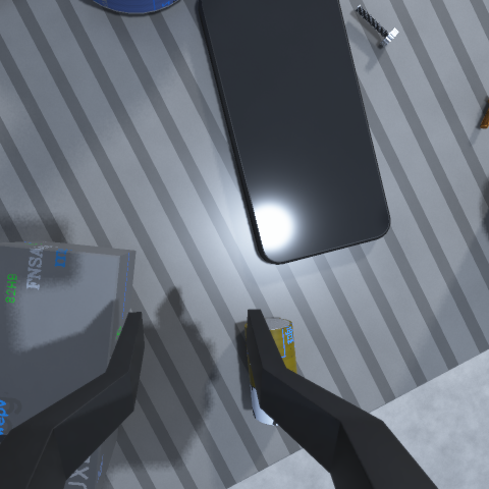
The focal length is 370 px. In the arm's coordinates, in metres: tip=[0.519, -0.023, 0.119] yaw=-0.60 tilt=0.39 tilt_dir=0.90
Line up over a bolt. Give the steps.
Bolt: pixel (378, 26)
Where the gripper would land: (189, 289)
Error right in the image ≈ 0.109 m
Error up in the image ≈ 0.145 m
Image right, in the arm's axes = (cos(yaw), sin(yaw)) = (cos(-0.60), sin(-0.60)) = (0.825, -0.565)
Image up, in the arm's axes = (-sin(yaw), cos(yaw)) = (0.565, 0.825)
Move = error right · image right + error up · image up = 0.109 · (0.825, -0.565) + 0.145 · (0.565, 0.825) = (0.172, 0.058) m
New position = tip + move = (0.519, -0.023) + (0.172, 0.058) = (0.691, 0.035) m
Distance to move = √(0.172² + 0.058²) = 0.182 m
Lined up before moving (within 0.02 m)? 0.182 ≥ 0.02, so no
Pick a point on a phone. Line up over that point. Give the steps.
Phone: pixel (295, 125)
Where the gripper would land: (189, 289)
Error right in the image ≈ 0.061 m
Error up in the image ≈ 0.090 m
Image right, in the arm's axes = (cos(yaw), sin(yaw)) = (cos(-0.60), sin(-0.60)) = (0.825, -0.565)
Image up, in the arm's axes = (-sin(yaw), cos(yaw)) = (0.565, 0.825)
Move = error right · image right + error up · image up = 0.061 · (0.825, -0.565) + 0.090 · (0.565, 0.825) = (0.101, 0.040) m
New position = tip + move = (0.519, -0.023) + (0.101, 0.040) = (0.620, 0.017) m
Distance to move = √(0.101² + 0.040²) = 0.109 m
Lined up before moving (within 0.02 m)? 0.109 ≥ 0.02, so no
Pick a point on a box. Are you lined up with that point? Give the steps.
Box: pixel (49, 337)
Where the gripper would land: (189, 289)
Error right in the image ≈ -0.060 m
Error up in the image ≈ -0.011 m
Image right, in the arm's axes = (cos(yaw), sin(yaw)) = (cos(-0.60), sin(-0.60)) = (0.825, -0.565)
Image up, in the arm's axes = (-sin(yaw), cos(yaw)) = (0.565, 0.825)
Move = error right · image right + error up · image up = -0.060 · (0.825, -0.565) + (-0.011) · (0.565, 0.825) = (-0.056, 0.025) m
New position = tip + move = (0.519, -0.023) + (-0.056, 0.025) = (0.463, 0.002) m
Distance to move = √((-0.056)² + 0.025²) = 0.061 m
Lined up (within 0.02 m)? 0.061 ≥ 0.02, so no
